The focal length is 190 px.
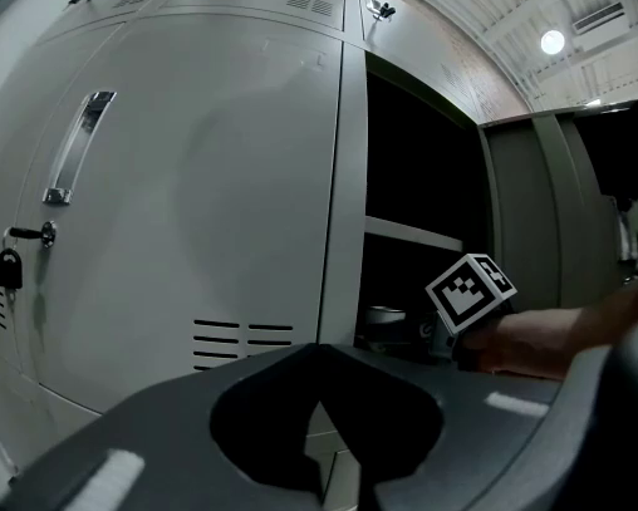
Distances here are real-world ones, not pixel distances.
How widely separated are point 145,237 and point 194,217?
0.118 ft

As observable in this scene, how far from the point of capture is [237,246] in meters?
0.118

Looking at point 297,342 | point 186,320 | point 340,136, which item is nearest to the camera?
point 186,320

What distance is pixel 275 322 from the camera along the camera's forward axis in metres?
0.124

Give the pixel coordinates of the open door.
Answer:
(536, 221)

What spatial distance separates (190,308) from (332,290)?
0.099m

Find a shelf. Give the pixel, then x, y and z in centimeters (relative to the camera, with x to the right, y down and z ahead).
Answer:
(411, 232), at (13.1, -3.2, 25.4)

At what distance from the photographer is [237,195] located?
120 millimetres

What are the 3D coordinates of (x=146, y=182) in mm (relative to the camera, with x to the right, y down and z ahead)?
(-118, -49, 96)

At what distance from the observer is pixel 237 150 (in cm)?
12.1

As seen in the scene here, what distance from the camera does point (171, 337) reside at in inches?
3.86

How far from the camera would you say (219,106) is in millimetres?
116

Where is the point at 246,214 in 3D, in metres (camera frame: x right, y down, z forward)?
(-0.049, -0.028, 0.121)

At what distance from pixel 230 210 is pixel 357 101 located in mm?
175

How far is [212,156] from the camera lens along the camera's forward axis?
114 mm

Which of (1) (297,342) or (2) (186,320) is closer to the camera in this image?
(2) (186,320)

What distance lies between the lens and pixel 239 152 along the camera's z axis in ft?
0.398

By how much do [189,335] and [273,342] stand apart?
0.056 m
